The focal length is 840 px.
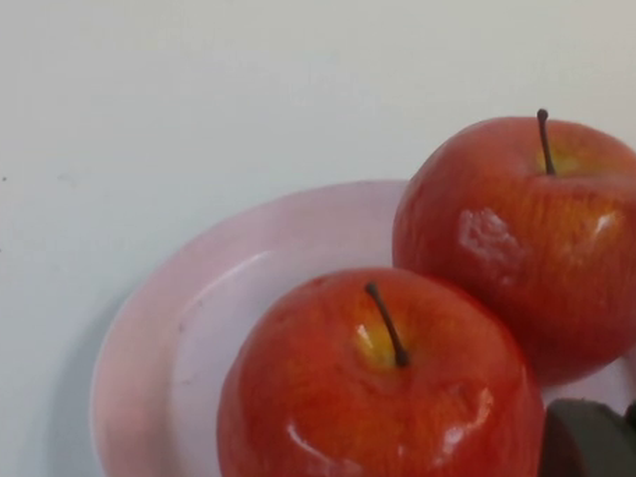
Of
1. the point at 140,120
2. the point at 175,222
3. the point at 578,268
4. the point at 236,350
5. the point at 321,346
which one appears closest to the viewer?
the point at 321,346

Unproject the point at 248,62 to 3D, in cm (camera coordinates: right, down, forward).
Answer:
(-3.8, -9.7, 47.0)

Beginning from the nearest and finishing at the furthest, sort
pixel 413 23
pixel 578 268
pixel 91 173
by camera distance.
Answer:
pixel 578 268 → pixel 91 173 → pixel 413 23

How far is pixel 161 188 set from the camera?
15.13 inches

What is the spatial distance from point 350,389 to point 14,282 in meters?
0.207

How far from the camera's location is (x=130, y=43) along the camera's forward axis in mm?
498

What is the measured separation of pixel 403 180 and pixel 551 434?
0.775 ft

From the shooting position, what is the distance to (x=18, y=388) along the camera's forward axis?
297 millimetres

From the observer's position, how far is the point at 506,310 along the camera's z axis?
23.1 centimetres

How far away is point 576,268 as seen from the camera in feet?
0.733

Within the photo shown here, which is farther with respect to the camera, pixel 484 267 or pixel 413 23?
pixel 413 23

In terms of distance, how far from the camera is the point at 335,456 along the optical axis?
0.579 feet

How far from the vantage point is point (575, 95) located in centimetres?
41.4

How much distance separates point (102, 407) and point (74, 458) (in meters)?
0.022

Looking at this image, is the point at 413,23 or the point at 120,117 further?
the point at 413,23

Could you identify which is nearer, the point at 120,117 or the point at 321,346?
the point at 321,346

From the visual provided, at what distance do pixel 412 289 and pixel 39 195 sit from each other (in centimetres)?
23.7

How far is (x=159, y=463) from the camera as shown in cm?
26.0

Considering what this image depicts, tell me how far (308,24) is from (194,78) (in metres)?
0.081

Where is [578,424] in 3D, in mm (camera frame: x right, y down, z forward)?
(31, 23, 102)

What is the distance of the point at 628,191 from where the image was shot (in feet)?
0.754

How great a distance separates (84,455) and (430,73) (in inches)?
10.56

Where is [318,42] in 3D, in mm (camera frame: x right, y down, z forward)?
(0, -110, 480)
